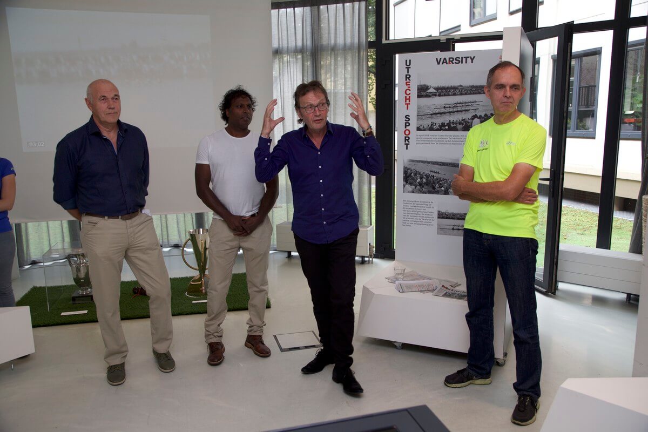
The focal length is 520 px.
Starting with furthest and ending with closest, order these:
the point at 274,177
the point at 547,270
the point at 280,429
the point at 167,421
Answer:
the point at 547,270
the point at 274,177
the point at 167,421
the point at 280,429

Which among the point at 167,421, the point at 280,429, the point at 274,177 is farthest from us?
the point at 274,177

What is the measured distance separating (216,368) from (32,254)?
3.64 metres

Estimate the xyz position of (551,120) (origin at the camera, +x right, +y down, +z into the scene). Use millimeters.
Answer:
(1882, -793, 4270)

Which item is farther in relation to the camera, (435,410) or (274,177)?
(274,177)

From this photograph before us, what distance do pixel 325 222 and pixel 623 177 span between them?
3221 millimetres

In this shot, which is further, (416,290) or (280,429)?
(416,290)

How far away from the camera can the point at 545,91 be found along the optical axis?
4383 millimetres

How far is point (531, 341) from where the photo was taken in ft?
8.11

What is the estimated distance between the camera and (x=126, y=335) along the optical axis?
3.69 m

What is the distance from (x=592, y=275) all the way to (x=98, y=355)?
152 inches

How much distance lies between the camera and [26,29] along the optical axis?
4.41m

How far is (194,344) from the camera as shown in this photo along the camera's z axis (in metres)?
3.51

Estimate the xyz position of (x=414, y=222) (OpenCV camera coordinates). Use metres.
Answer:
(0.61, 0.05, 3.49)

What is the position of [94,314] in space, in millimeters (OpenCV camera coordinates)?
(-1804, 770, 4055)

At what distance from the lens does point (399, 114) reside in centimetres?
338

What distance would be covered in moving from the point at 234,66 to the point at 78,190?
91.6 inches

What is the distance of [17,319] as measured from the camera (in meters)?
3.05

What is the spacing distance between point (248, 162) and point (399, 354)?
59.8 inches

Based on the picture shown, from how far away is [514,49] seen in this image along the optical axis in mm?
2646

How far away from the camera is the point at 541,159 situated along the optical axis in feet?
7.91

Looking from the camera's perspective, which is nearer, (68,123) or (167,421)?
(167,421)

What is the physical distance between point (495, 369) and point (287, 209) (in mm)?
3498
